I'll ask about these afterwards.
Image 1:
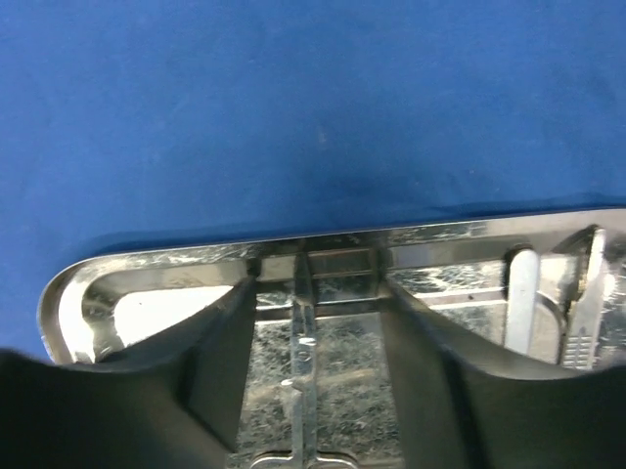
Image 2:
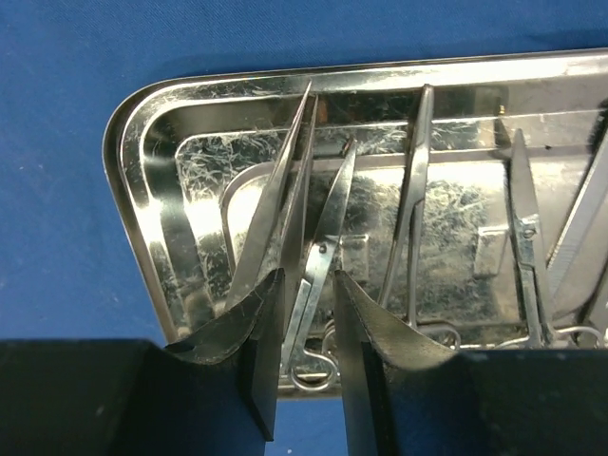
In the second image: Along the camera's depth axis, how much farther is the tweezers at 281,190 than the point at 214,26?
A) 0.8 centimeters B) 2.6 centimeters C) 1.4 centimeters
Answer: B) 2.6 centimeters
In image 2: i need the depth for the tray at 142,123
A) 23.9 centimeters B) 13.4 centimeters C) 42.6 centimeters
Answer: B) 13.4 centimeters
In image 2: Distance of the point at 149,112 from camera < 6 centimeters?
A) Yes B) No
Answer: B) No
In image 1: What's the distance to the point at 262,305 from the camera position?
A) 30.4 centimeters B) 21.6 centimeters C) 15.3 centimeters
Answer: C) 15.3 centimeters
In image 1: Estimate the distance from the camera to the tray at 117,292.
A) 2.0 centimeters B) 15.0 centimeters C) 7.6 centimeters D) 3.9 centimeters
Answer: B) 15.0 centimeters
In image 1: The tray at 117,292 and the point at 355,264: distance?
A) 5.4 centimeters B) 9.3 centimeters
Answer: B) 9.3 centimeters
